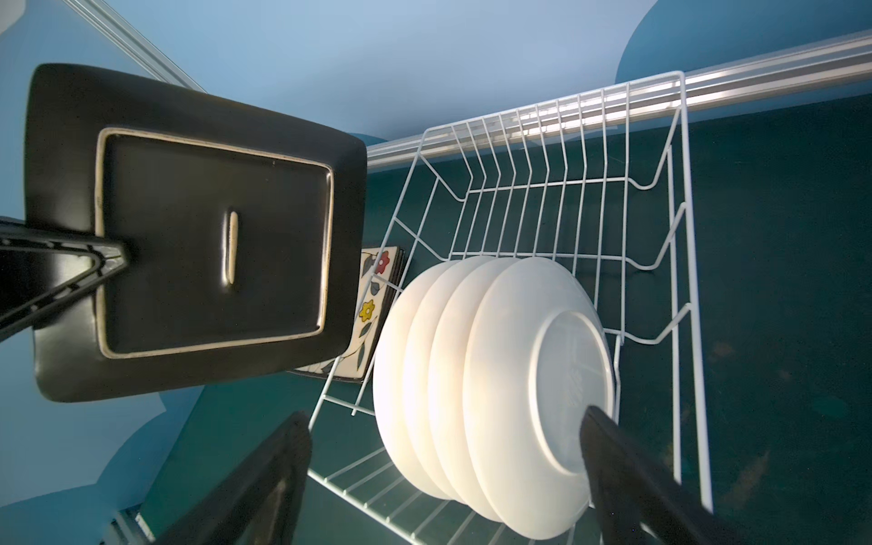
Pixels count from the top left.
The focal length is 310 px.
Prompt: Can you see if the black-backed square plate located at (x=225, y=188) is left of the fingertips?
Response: Yep

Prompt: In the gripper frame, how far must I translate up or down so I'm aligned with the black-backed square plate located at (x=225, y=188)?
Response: Up by 0.030 m

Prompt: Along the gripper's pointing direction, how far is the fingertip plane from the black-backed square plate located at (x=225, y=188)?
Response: 0.152 m

